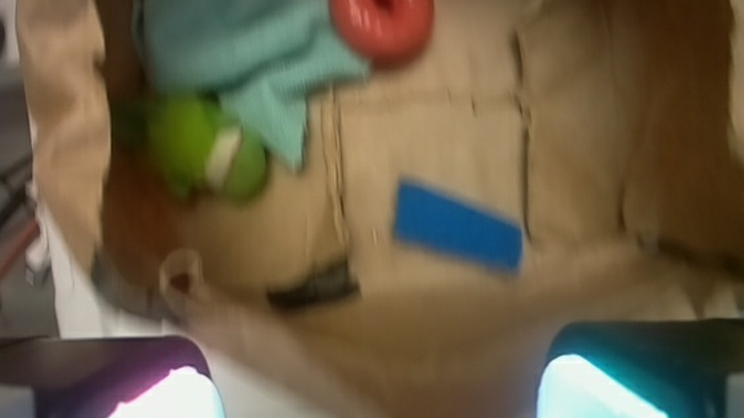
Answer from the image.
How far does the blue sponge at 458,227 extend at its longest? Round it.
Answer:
It's 3 inches long.
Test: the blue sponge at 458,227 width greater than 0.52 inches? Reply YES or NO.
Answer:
YES
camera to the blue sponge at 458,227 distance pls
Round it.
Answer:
Approximately 9 inches.
